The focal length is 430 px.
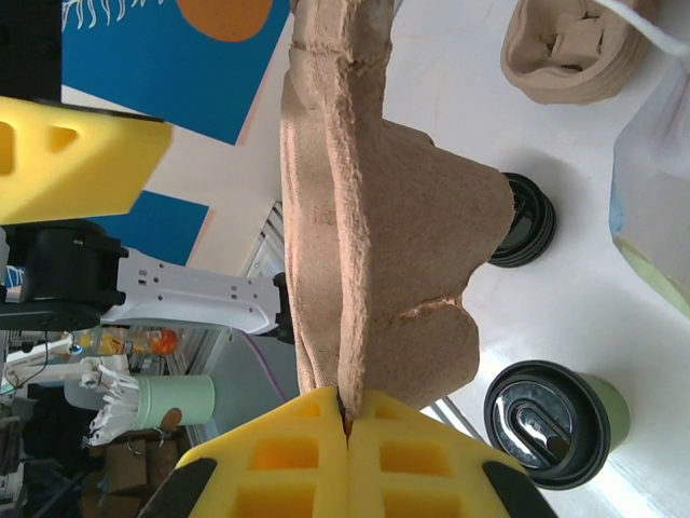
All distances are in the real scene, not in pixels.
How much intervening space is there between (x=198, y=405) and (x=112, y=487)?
7.503ft

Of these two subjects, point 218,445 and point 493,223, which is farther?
point 493,223

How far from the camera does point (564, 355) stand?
1.328 ft

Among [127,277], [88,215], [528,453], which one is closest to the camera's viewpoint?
[88,215]

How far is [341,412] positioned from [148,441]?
318.2 centimetres

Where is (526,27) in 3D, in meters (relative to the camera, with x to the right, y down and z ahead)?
(0.172, -0.216, 0.393)

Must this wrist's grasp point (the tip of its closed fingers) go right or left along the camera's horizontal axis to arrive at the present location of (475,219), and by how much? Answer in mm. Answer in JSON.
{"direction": "right", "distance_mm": 33}

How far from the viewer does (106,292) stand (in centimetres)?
37.9

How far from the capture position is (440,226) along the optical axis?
9.9 cm

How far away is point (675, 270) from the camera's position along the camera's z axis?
0.473ft

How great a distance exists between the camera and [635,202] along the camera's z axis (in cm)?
15.5

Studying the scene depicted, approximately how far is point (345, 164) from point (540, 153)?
44.4 cm

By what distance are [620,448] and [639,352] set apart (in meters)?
0.084

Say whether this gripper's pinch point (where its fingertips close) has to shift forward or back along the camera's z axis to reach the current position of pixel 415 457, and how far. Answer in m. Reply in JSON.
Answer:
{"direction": "back", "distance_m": 0.022}

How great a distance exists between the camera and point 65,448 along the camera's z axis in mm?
2499

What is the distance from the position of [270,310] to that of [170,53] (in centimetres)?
41.2

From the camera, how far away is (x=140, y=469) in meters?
2.663

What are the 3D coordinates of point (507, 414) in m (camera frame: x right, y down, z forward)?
(0.125, 0.118, 0.320)

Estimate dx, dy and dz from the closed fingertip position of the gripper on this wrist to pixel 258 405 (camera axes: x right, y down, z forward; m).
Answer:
(-0.158, 0.237, 0.690)

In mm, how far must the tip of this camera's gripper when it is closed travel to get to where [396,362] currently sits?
18

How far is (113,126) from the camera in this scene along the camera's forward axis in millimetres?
82

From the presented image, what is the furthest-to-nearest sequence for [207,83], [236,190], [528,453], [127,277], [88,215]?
[236,190] → [207,83] → [127,277] → [528,453] → [88,215]

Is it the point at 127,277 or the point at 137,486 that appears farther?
the point at 137,486

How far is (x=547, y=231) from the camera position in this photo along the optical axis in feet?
1.333

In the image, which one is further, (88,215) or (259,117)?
(259,117)

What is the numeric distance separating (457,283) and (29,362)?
1.306 meters

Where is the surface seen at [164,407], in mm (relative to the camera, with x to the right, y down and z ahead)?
(-356, 296, 839)
